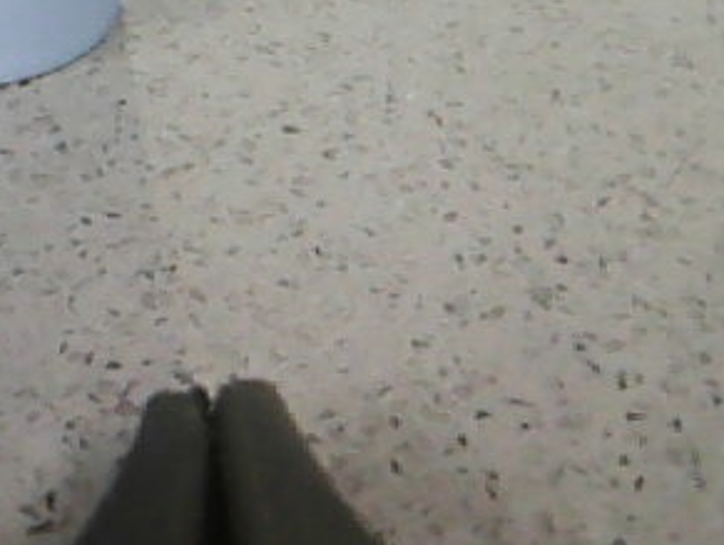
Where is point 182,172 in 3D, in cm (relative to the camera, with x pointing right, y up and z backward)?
(-2.8, 1.6, -19.4)

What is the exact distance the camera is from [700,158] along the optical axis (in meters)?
0.214

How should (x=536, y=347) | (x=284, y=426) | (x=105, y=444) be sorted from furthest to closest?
(x=536, y=347)
(x=105, y=444)
(x=284, y=426)

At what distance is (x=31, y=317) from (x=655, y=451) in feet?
0.277

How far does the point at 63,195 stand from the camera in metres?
0.186

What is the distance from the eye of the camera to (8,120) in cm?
19.7

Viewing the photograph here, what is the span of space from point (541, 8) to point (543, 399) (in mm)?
99

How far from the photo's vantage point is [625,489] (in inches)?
6.41

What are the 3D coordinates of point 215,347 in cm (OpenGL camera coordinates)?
(-2.0, -1.0, -16.9)

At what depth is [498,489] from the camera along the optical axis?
160 millimetres

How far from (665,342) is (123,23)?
11.0 centimetres

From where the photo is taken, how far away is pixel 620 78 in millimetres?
228

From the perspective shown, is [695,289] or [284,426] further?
[695,289]

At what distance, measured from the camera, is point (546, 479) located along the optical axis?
0.532 feet

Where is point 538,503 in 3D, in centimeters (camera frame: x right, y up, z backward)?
(2.1, -2.8, -15.9)

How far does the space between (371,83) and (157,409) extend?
0.382 feet

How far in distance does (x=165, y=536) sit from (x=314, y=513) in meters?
0.011

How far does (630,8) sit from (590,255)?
0.244 ft

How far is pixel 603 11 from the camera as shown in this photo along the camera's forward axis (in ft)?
0.803

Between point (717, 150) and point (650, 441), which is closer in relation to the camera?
point (650, 441)

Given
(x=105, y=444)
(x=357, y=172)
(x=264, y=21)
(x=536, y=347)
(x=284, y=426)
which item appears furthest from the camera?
(x=264, y=21)

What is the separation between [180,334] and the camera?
0.170 m

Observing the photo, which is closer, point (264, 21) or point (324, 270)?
point (324, 270)
